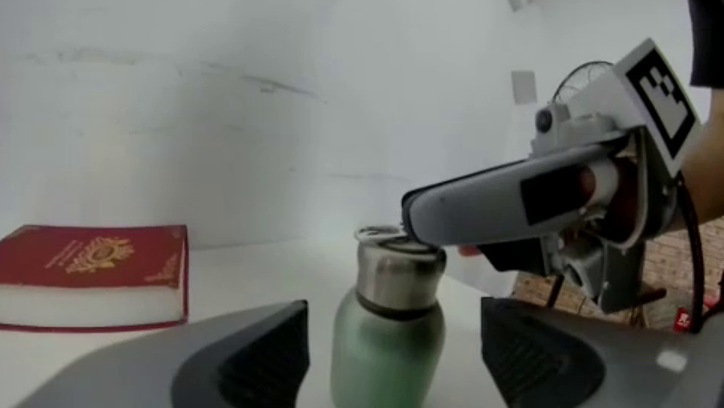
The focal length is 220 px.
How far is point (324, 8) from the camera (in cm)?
36.4
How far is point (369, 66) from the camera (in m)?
0.476
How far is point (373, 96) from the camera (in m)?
0.505
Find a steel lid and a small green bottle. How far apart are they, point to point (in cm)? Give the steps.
Steel lid: at (397, 272), depth ≈ 10.8 cm
Small green bottle: at (387, 356), depth ≈ 10.5 cm
Offset in the image plane ≈ 4.7 cm
Depth offset = 10.8 − 10.5 = 0.3 cm
Total distance = √(offset in the image plane² + depth offset²) = √(4.7² + 0.3²) = 4.7 cm
